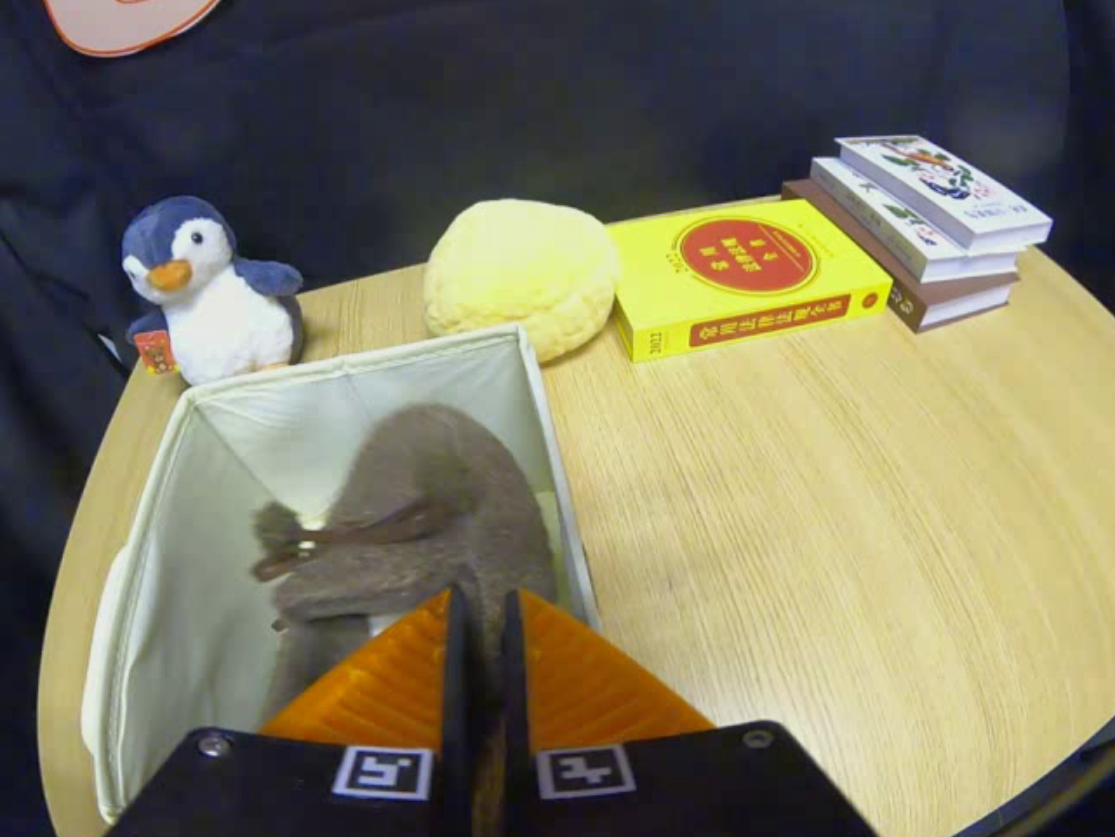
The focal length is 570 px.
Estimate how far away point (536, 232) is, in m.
0.429
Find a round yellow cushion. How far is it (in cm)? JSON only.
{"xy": [520, 272], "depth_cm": 41.5}
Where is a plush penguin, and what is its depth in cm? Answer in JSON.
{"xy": [211, 294], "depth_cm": 43.9}
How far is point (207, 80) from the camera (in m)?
0.529
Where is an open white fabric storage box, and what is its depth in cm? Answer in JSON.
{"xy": [190, 554], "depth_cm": 23.4}
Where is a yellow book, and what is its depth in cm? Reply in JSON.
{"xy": [741, 274], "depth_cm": 47.1}
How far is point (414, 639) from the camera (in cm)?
11.4
